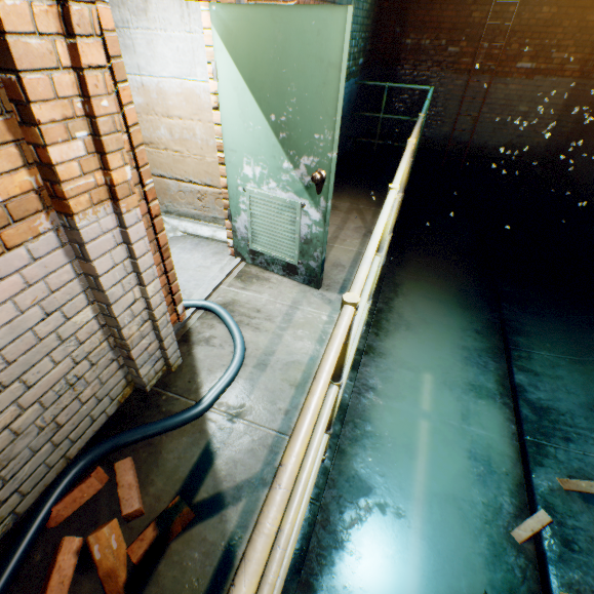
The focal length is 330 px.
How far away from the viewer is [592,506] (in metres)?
2.62

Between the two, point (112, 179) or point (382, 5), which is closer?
point (112, 179)

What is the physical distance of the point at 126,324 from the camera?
196 centimetres

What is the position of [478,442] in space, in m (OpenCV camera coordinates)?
(1.77, 1.43, 3.17)

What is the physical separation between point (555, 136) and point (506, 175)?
43.5 inches

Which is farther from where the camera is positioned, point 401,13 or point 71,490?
point 401,13

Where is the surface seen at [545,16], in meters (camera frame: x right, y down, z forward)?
(4.74, -5.33, 6.54)

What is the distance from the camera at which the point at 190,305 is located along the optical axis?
2.98 meters

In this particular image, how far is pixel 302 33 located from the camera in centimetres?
220

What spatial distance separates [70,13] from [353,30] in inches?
222

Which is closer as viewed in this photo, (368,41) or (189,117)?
(189,117)

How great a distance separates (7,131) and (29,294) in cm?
66

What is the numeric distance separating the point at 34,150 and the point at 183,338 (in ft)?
5.62

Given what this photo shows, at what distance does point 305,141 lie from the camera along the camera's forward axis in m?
2.57

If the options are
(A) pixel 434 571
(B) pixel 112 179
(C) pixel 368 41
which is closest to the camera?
(B) pixel 112 179

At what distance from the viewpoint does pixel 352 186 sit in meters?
5.58

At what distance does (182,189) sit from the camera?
3.84m

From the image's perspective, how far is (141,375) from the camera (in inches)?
87.4

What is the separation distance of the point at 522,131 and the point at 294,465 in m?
9.49

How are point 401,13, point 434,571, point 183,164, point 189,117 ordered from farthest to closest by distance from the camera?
1. point 401,13
2. point 183,164
3. point 189,117
4. point 434,571

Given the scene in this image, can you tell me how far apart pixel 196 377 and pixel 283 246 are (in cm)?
149

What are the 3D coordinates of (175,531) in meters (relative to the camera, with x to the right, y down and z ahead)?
(-0.63, 1.23, 1.66)

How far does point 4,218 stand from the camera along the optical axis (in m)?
1.30
